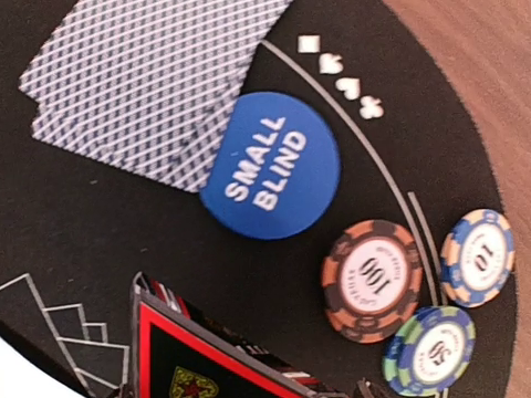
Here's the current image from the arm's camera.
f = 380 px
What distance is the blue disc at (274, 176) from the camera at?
I'd say 12.1 centimetres.
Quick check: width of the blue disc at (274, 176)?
4.1 centimetres wide.
